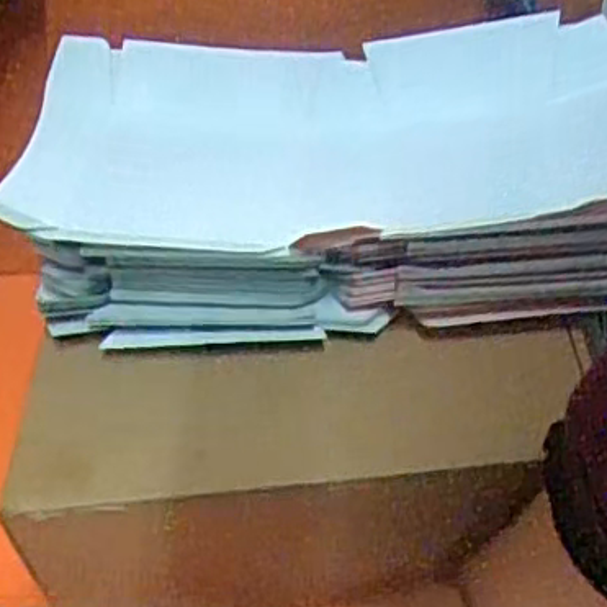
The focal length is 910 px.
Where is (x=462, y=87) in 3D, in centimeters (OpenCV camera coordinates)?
(8.6, -11.7, 49.2)

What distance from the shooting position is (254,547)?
0.377m

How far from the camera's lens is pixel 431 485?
1.237 feet

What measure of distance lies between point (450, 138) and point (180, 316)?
0.602ft

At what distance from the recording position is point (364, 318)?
0.434 meters

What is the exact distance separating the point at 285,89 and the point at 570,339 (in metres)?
0.214

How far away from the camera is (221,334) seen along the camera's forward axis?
43.3 centimetres

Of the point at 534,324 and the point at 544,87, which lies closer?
the point at 534,324

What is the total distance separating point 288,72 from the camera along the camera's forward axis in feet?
1.713

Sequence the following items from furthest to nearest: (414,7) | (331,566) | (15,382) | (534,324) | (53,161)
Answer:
(15,382) → (414,7) → (53,161) → (534,324) → (331,566)

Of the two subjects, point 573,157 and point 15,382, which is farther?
point 15,382

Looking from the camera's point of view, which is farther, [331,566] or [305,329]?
[305,329]

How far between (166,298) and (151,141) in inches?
4.31

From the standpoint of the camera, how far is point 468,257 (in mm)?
404

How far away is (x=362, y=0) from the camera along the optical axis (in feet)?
1.815

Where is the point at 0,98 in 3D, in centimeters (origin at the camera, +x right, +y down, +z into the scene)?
(-19.2, -13.0, 60.3)

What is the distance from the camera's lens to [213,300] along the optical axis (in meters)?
0.437

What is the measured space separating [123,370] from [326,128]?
0.568ft

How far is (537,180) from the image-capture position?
514mm

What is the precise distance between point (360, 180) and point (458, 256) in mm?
130

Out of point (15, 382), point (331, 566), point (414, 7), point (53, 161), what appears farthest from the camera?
point (15, 382)

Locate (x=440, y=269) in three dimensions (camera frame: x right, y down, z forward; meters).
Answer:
(0.062, -0.016, 0.411)

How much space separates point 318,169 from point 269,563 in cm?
23.2
